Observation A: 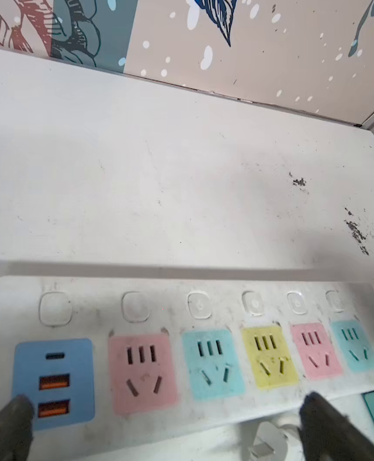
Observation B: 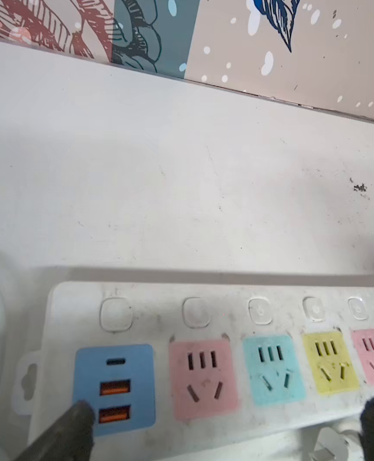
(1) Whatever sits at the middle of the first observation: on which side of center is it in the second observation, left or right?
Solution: right
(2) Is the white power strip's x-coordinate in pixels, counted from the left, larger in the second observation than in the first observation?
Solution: yes
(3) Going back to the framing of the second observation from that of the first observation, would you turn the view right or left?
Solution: left
